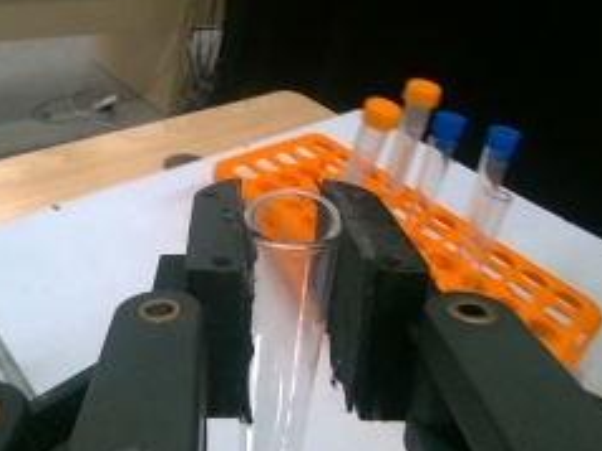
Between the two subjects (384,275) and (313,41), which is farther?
(313,41)

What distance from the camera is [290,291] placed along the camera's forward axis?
9.0cm

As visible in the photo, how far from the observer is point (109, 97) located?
1947 millimetres

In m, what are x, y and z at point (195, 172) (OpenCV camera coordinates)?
(-0.090, -0.045, 0.456)

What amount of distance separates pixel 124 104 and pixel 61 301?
5.835 ft

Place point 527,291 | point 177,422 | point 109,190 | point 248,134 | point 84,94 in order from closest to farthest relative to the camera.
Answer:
point 177,422, point 527,291, point 109,190, point 248,134, point 84,94

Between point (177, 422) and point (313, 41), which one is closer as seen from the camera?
point (177, 422)

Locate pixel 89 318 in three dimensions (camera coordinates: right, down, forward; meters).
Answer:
(-0.122, 0.054, 0.302)

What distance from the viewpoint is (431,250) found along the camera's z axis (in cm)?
36.6

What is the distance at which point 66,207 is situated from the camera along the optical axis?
1.222 feet

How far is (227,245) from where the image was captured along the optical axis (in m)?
0.09

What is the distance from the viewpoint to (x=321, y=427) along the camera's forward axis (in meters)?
0.29

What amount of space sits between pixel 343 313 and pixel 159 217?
1.063 feet

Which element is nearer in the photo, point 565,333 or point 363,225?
point 363,225

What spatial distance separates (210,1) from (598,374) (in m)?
1.70

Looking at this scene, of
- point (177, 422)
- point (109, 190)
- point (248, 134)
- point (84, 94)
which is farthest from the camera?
point (84, 94)

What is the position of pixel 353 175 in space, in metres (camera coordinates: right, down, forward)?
(0.031, -0.031, 0.343)

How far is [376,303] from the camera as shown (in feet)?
0.27

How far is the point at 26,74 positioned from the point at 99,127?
497mm

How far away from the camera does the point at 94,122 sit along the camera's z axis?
5.882ft

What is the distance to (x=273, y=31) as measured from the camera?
145.3cm

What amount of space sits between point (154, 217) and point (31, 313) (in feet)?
0.40

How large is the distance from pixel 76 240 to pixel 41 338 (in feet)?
0.28
